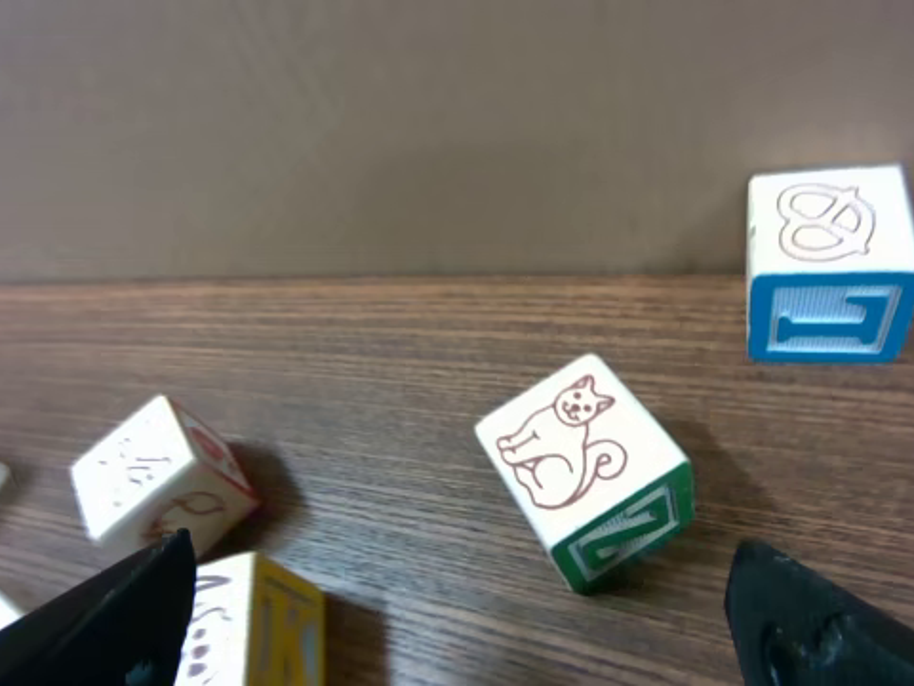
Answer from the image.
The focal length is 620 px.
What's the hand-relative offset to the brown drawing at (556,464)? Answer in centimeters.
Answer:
right 1.8 centimetres, up 0.3 centimetres and forward 2.3 centimetres
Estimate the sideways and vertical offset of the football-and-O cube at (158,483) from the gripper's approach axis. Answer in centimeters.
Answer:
left 7.2 centimetres and down 2.1 centimetres
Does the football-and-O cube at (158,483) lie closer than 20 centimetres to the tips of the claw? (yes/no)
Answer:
yes
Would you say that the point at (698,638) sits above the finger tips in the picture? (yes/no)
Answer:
no
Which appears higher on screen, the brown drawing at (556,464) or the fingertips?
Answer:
the brown drawing at (556,464)
